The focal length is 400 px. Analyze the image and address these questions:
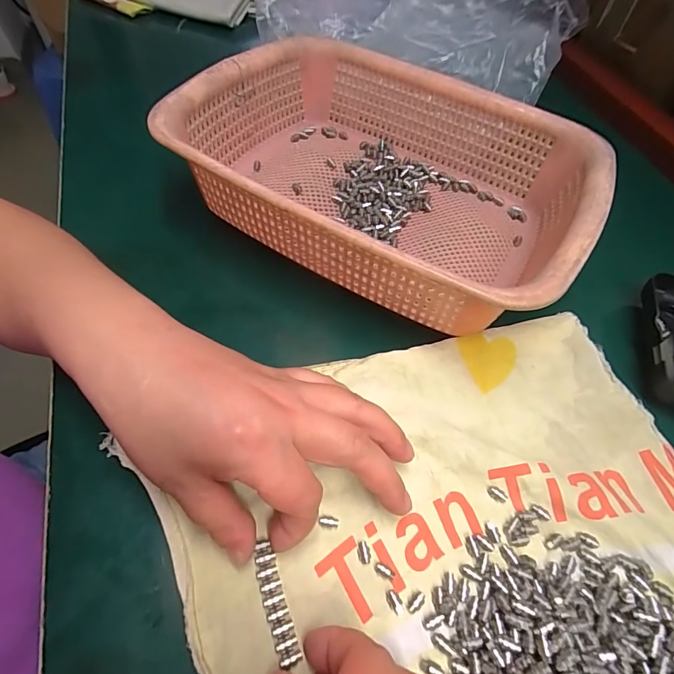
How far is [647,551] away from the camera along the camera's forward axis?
0.687ft

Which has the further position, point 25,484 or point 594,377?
point 594,377

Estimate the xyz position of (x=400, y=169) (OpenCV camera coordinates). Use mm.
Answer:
(58, -154, 368)

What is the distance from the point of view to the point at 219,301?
288mm

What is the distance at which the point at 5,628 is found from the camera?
17.3cm

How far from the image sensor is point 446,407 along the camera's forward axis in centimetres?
25.1

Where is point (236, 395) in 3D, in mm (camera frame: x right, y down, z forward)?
(-43, 25, 171)

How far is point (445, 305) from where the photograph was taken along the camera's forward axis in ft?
0.783

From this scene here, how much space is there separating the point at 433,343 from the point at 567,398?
0.096m

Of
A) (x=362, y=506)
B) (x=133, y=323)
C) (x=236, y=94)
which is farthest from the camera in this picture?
(x=236, y=94)

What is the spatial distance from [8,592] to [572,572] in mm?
269

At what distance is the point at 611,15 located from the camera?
0.506 metres

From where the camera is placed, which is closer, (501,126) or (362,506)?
(362,506)

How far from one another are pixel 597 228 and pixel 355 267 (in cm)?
14.5

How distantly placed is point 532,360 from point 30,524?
309 mm

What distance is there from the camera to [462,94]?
33.3 cm

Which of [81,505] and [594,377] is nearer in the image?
[81,505]

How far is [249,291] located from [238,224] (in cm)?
5.1

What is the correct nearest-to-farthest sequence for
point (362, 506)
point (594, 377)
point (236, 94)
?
point (362, 506), point (594, 377), point (236, 94)

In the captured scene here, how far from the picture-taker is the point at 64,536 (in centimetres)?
20.0

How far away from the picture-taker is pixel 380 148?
385 millimetres

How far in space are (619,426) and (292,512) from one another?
216mm

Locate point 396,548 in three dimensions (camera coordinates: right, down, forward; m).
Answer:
(0.031, 0.109, 0.207)
